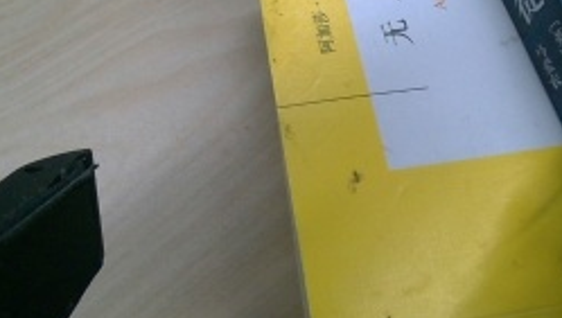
Operator: Do you think the spot at column 183, row 174 or the spot at column 382, row 192 is closer to the camera?
Robot: Going with the spot at column 382, row 192.
Operator: Tell me how far into the scene the spot at column 371, row 75 sits, measured from the camera.
Robot: Around 9.3 centimetres.
Operator: How far away does the spot at column 366, row 98 sit from the point where this was shot?
Robot: The depth is 9.1 centimetres.
Operator: How far is the spot at column 366, row 98 away from the spot at column 382, row 192?
Robot: About 1.9 centimetres, straight-line.
Operator: As seen in the photo, which lies farther from the camera: the spot at column 420, row 213 or the spot at column 202, row 224?
Robot: Looks like the spot at column 202, row 224.
